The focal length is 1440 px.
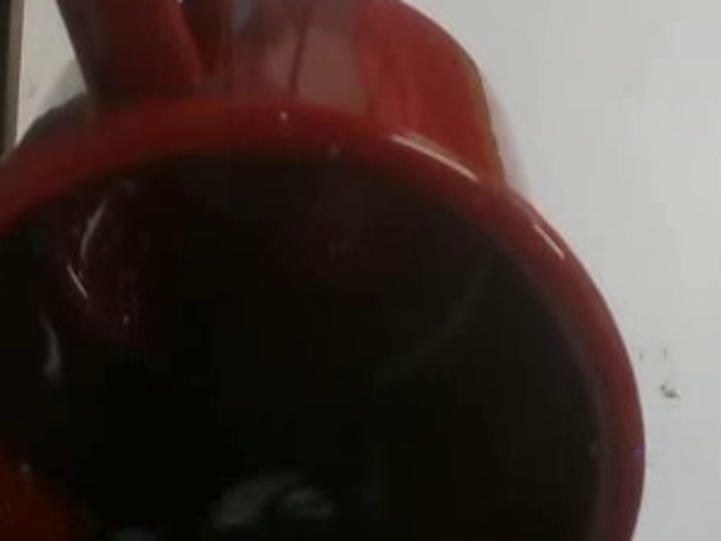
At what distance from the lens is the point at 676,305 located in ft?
1.752

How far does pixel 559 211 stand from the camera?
54.6cm

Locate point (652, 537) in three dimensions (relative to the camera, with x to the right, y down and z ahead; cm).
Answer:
(9.4, 8.6, 47.8)

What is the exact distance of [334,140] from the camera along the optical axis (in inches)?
6.30

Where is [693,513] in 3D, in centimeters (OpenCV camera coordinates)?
(10.9, 7.9, 48.6)

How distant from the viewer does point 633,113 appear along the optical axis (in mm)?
582

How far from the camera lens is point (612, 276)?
53.4 cm

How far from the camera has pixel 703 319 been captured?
532mm

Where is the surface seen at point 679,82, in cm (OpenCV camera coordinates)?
(13.2, -7.8, 59.8)

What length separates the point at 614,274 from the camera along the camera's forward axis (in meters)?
0.534

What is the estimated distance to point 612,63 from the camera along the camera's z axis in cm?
59.5

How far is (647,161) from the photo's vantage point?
570 millimetres
